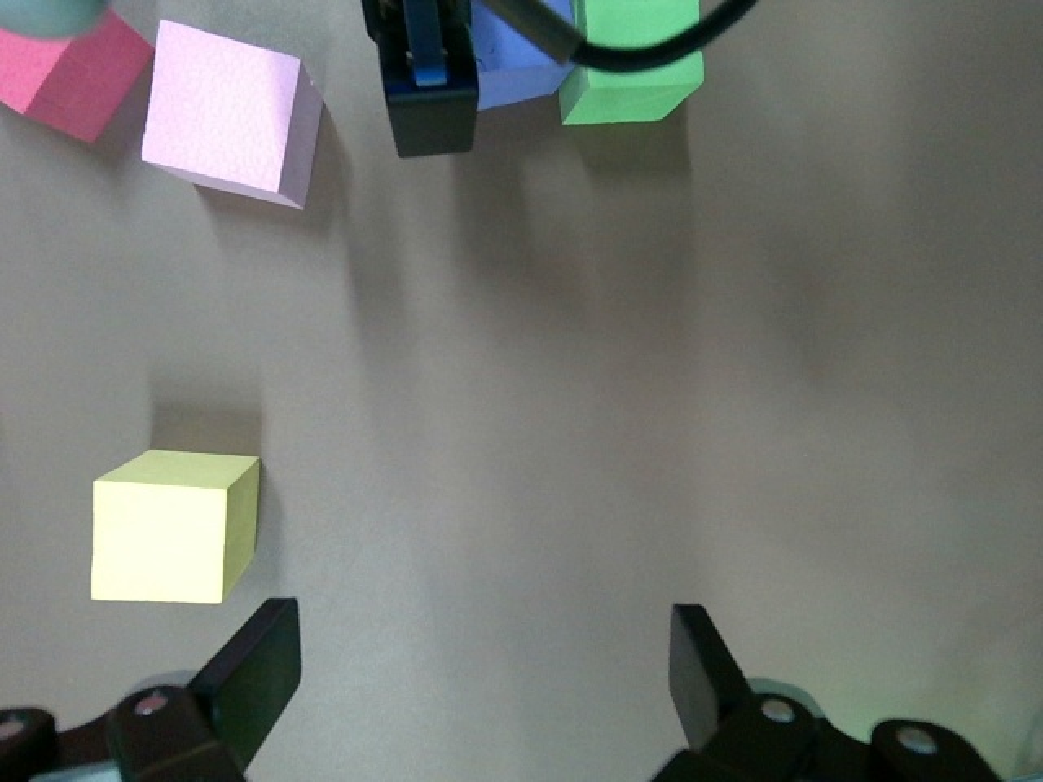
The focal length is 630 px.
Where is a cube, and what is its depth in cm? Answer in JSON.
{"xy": [175, 512], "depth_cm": 30.2}
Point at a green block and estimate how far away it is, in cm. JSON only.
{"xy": [595, 96], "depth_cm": 32.0}
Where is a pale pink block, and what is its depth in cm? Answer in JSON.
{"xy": [70, 82], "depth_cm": 28.6}
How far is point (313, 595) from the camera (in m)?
0.385
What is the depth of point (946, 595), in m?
0.460
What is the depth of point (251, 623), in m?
0.135
